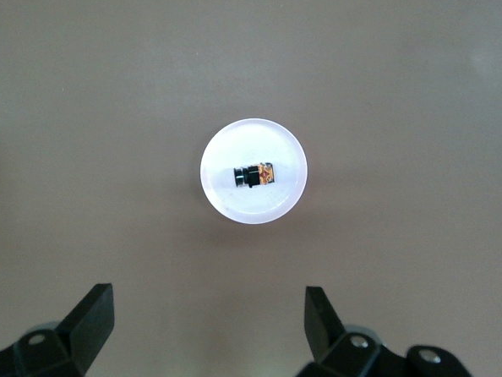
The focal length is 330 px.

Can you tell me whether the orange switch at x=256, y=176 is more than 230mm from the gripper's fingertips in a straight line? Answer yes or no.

Yes.

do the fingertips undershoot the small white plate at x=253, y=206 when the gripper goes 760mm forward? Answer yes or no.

No.

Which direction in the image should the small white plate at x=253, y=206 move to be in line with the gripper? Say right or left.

left

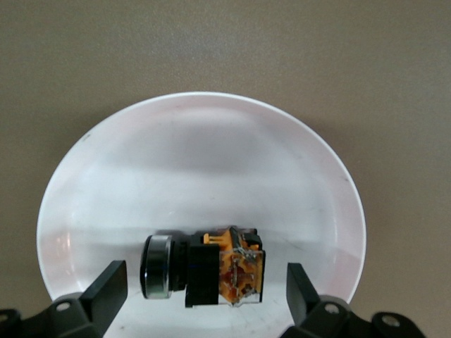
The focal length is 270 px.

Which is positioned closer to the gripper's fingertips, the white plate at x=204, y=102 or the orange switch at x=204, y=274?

orange switch

